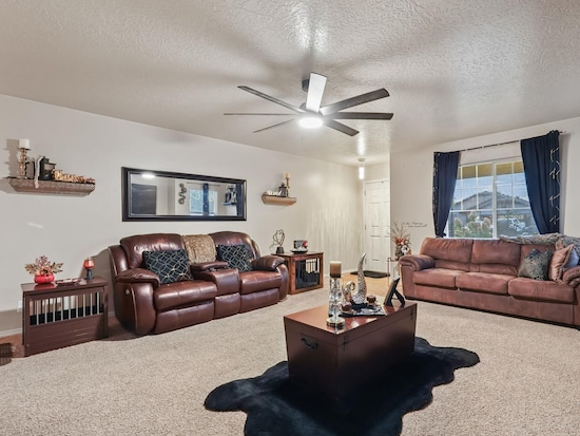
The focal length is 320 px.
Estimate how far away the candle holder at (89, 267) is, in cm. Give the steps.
Edges: (88, 257), (88, 280)
Real span: about 25.8 cm
Apparent span = 280 - 257 = 23 px
Depth = focal length * real span / apparent span = 320 * 25.8 / 23 = 359.0 cm
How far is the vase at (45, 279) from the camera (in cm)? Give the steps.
Edges: (33, 279), (55, 277)
Real span: about 22.0 cm
Apparent span = sqrt((55 - 33)^2 + (279 - 277)^2) = 22 px
Depth = focal length * real span / apparent span = 320 * 22.0 / 22 = 320.0 cm
